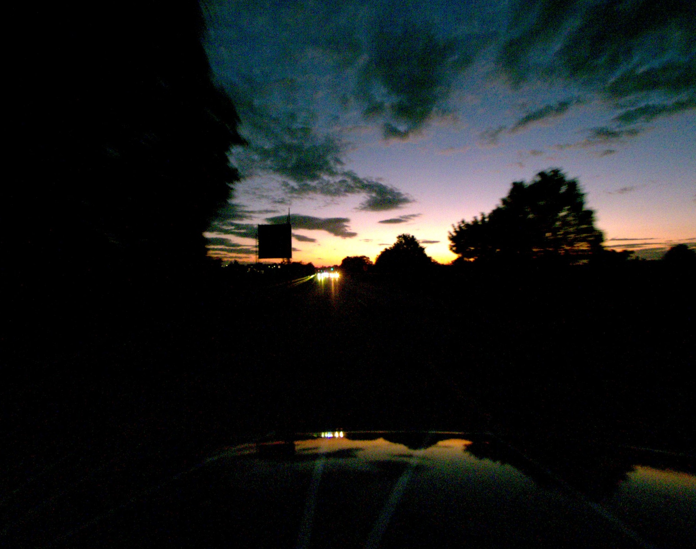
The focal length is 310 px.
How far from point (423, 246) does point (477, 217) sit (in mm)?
38150

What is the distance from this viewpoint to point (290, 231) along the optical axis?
32994 millimetres

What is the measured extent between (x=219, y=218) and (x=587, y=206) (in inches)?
1271

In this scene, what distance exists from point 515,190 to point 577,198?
5.26 meters

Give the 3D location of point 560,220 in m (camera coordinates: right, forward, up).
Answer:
(19.79, 30.63, 5.15)

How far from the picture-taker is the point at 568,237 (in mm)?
28958

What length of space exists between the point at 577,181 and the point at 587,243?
5.96 metres

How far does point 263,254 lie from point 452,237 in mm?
26725

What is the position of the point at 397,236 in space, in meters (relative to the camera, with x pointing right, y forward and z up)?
(12.07, 80.23, 9.86)

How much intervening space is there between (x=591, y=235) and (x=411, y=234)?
163ft

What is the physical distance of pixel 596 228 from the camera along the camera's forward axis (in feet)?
105

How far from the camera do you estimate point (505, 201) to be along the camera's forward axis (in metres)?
33.3

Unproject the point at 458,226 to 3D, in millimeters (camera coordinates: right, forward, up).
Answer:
(14831, 43330, 6611)

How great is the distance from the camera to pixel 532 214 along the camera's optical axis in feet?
102

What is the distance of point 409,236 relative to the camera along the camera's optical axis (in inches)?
3132

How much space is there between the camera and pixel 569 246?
29.9 m

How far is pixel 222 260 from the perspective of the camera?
15.5 m

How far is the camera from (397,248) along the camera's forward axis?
263ft
